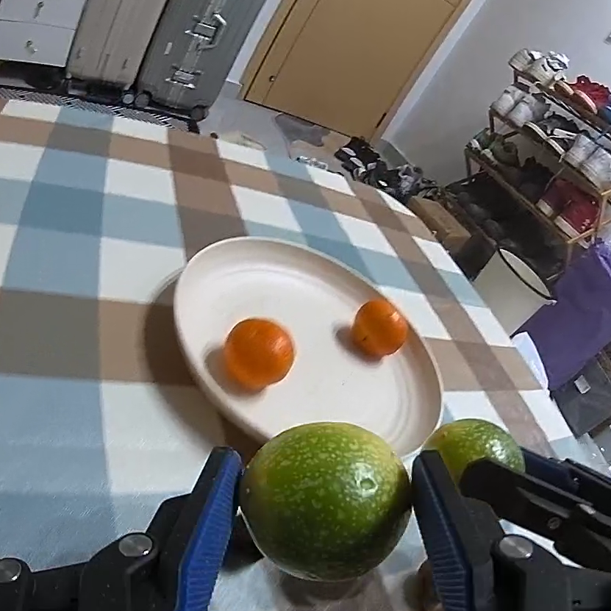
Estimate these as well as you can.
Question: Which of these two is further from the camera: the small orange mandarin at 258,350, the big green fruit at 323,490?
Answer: the small orange mandarin

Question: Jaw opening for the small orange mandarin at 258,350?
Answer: 0.040 metres

